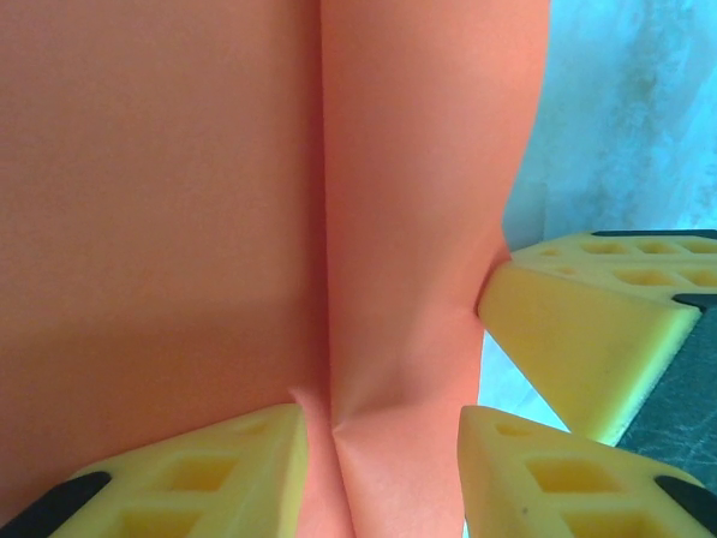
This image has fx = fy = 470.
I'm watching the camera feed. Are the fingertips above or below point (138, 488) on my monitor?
above

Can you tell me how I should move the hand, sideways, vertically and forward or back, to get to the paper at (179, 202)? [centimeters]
3 to the left / 5 up / 1 back

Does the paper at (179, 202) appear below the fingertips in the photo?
no

